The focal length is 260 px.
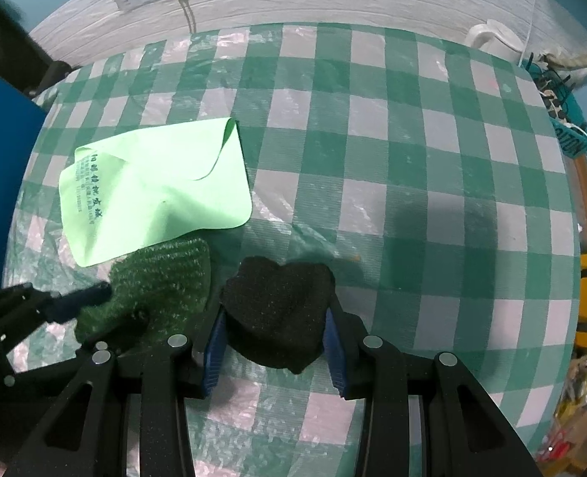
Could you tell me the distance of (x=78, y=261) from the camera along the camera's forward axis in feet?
0.544

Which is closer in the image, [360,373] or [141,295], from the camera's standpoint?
[360,373]

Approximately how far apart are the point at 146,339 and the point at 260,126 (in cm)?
16.8

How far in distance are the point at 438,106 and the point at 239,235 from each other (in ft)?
0.607

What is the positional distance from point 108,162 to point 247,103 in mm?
130

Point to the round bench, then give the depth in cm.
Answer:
(412, 165), 16.5 cm

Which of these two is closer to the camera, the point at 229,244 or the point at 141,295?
the point at 141,295

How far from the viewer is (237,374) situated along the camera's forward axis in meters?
0.145

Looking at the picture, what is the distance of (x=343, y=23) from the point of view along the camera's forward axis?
17.0cm

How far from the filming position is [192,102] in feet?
0.607

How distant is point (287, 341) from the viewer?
0.100 metres

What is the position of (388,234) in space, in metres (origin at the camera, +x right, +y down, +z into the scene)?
(0.061, -0.002, 0.160)

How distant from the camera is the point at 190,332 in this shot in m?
0.084

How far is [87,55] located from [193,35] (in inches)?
38.54

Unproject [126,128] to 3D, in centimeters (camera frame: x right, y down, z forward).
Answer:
(-15.2, -10.1, 18.7)

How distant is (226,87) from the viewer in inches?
7.23

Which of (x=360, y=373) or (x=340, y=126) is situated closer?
(x=360, y=373)

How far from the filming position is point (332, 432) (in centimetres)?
13.0
